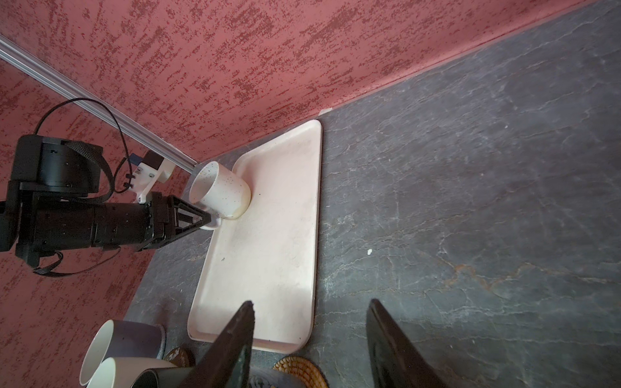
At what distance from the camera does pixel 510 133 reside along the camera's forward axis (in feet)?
0.82

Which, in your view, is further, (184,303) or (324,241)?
(184,303)

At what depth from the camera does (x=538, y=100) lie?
0.25 meters

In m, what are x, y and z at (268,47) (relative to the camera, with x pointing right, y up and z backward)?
(-0.077, 0.253, -0.398)

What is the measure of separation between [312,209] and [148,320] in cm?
46.7

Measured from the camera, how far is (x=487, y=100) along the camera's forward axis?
0.918 feet

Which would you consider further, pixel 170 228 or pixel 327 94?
pixel 327 94

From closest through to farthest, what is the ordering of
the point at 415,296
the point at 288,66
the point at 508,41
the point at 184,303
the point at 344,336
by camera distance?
the point at 415,296
the point at 344,336
the point at 508,41
the point at 288,66
the point at 184,303

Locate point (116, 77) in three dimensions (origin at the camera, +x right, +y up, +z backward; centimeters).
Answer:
(-47.8, 26.7, -52.4)

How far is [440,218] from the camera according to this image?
25.2 centimetres

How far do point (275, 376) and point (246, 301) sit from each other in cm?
16.3

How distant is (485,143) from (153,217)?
1.440 feet

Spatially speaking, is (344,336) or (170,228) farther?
(170,228)

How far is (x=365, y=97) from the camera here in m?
0.42

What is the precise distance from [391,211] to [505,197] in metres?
0.11

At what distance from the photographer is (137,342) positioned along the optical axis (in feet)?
1.30

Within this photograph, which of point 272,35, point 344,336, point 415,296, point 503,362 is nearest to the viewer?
point 503,362

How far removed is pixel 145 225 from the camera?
1.039 ft

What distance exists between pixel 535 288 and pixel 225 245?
45.2 centimetres

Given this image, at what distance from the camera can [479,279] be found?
0.21m

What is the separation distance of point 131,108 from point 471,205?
82.0cm

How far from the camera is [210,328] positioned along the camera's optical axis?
376 mm

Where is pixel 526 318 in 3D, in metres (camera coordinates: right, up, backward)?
(0.175, -0.095, -0.183)
